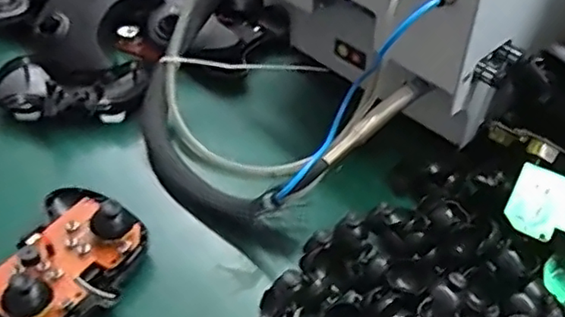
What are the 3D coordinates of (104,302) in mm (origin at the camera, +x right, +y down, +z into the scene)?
(-108, 91, 400)

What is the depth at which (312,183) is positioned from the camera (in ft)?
1.428

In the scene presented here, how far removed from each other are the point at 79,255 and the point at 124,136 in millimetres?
157

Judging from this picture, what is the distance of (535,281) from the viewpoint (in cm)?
38.3

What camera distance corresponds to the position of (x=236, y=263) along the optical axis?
43.1 centimetres

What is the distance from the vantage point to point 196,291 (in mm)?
418

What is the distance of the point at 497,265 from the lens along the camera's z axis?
0.384 meters

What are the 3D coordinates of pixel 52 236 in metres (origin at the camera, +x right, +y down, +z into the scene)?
(-0.148, 0.052, 0.427)

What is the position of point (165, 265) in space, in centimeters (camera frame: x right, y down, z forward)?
(-7.7, 7.5, 43.0)

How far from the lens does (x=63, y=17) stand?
61.8cm

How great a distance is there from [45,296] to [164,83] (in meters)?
0.219

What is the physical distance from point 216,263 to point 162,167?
130 millimetres

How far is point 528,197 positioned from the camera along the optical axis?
40.3cm

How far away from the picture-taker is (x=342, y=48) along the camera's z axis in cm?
56.4

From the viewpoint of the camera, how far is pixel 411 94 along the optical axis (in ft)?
1.508
